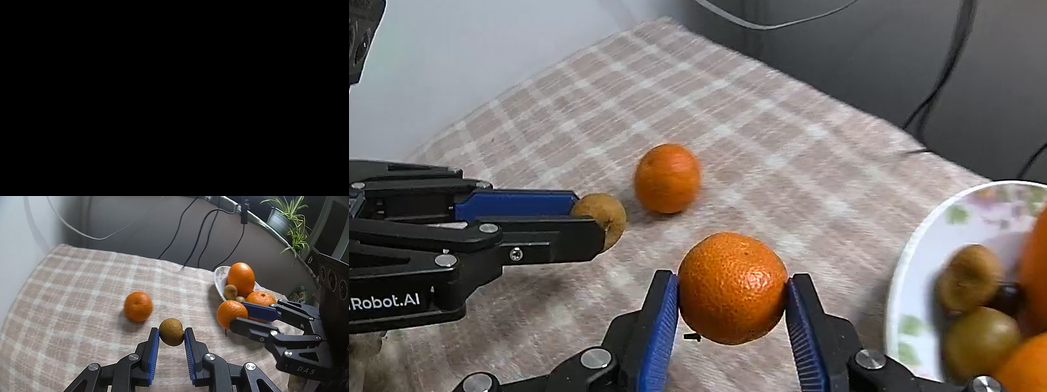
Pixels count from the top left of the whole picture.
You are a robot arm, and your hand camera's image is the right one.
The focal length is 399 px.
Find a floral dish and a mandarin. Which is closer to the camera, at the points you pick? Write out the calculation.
Floral dish: at (918, 253), depth: about 15.8 cm
Mandarin: at (733, 287), depth: about 11.1 cm
Compare the depths: 11.1 < 15.8
Answer: mandarin
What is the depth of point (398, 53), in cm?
24.7
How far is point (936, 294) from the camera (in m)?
0.154
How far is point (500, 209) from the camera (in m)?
0.154
